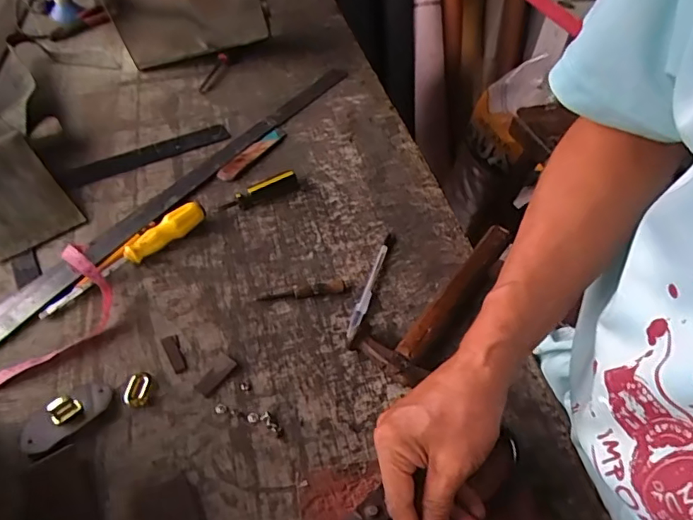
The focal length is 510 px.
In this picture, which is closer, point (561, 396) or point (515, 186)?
point (561, 396)

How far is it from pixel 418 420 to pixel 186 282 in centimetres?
34.0

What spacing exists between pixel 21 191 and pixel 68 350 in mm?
248

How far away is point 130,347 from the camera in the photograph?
51.4cm

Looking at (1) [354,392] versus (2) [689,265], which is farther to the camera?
(1) [354,392]

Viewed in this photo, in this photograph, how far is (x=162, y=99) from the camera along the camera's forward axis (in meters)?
0.817

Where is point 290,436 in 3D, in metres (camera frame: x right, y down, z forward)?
(-0.050, 0.157, 0.451)

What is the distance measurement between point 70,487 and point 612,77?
0.508 metres

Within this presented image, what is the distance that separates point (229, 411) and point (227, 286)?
150 mm

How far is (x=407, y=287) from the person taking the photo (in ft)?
1.862

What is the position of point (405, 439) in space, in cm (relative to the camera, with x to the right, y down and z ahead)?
(3.8, 11.5, 32.6)

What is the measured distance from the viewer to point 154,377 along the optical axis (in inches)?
19.20

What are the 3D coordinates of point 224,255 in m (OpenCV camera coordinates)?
(-0.144, -0.005, 0.598)

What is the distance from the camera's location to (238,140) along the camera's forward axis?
2.418ft

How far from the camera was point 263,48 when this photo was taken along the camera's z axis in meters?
0.896

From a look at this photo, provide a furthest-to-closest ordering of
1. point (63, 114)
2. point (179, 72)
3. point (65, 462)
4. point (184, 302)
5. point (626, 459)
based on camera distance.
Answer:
point (179, 72) → point (63, 114) → point (184, 302) → point (65, 462) → point (626, 459)

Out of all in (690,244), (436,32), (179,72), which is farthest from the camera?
(436,32)

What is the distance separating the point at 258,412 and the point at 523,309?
259mm

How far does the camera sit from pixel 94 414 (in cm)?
45.7

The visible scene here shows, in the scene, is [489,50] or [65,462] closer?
[65,462]

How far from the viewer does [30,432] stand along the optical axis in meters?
0.447

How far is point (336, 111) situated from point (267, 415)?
0.509m

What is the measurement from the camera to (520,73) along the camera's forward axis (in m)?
1.486
